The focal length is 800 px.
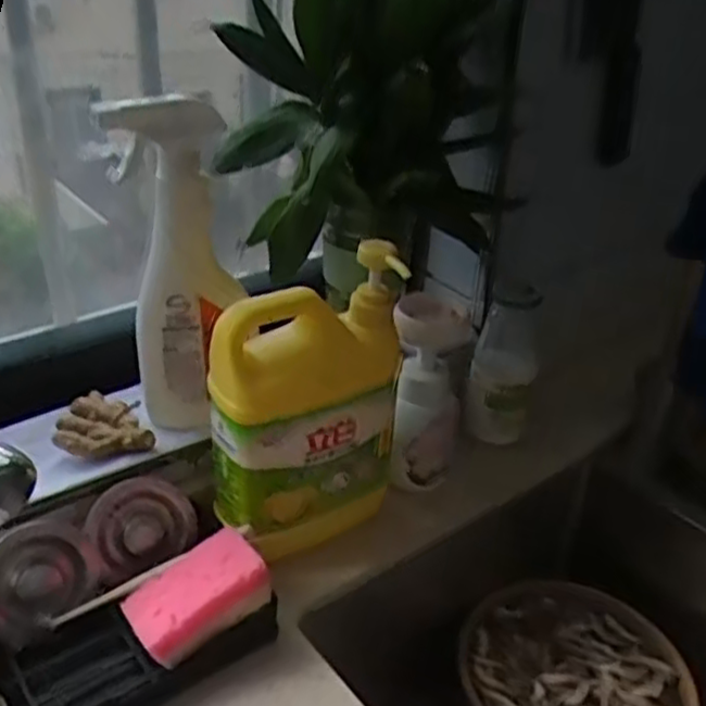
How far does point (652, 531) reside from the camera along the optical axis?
78.5 cm

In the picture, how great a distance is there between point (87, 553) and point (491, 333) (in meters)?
0.40

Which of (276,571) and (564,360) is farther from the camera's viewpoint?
(564,360)

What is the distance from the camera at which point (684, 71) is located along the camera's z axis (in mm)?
556

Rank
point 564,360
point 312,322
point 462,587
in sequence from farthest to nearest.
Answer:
1. point 564,360
2. point 462,587
3. point 312,322

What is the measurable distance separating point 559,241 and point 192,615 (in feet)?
1.61

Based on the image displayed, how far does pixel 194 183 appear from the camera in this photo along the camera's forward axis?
0.57 metres

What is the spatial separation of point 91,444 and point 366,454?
0.21 metres

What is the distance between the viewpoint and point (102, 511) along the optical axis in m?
0.59

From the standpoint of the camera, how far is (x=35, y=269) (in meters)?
0.77

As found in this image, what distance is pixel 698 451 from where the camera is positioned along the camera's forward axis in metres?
0.88

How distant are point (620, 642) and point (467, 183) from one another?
0.47m

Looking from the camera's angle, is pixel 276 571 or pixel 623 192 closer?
pixel 276 571

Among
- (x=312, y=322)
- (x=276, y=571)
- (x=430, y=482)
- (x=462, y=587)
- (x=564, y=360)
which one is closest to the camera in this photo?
(x=312, y=322)

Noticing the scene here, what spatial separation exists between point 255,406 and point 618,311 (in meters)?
0.48

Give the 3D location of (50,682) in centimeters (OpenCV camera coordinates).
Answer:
(-20.2, 22.0, 53.3)

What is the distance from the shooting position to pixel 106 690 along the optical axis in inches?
21.11

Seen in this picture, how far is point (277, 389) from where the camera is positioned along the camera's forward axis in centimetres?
56.3

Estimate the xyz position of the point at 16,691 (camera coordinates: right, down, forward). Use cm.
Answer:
(-21.9, 22.0, 52.0)

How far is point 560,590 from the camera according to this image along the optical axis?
32.29 inches

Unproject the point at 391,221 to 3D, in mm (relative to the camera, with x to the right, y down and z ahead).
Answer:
(33, -114, 689)

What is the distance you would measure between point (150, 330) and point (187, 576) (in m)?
0.19

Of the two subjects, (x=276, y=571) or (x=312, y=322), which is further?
(x=276, y=571)
